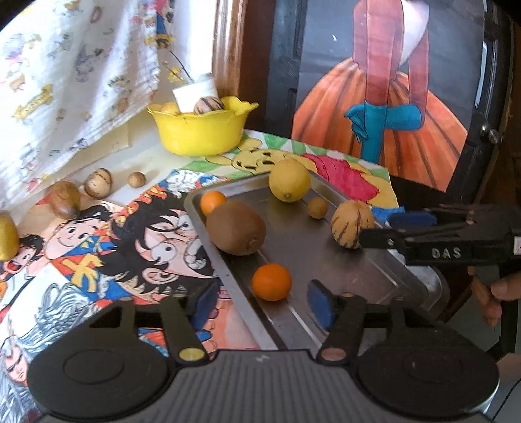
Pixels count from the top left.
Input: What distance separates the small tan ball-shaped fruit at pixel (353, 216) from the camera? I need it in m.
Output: 0.238 metres.
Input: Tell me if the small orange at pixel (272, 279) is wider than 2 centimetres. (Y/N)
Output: Y.
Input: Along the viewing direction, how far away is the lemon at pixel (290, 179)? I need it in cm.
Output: 30.3 centimetres.
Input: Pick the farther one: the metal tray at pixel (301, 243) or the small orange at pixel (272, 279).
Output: The metal tray.
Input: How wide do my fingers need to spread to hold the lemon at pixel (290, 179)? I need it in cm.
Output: 5.5 centimetres.
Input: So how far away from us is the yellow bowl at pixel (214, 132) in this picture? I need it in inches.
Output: 15.7 inches.
